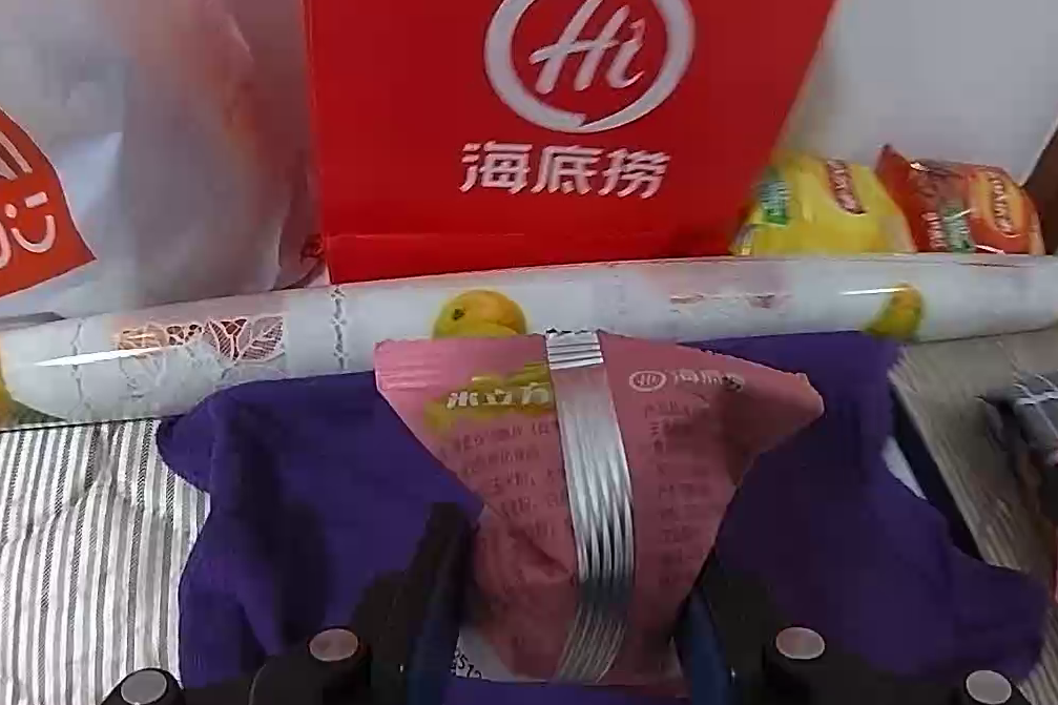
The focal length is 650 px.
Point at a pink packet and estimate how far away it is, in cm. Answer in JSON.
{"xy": [647, 432], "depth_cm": 9.6}
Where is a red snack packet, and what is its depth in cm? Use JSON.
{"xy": [962, 208], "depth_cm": 44.8}
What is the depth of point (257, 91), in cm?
26.1
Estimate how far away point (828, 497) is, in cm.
30.4
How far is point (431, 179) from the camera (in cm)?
27.9
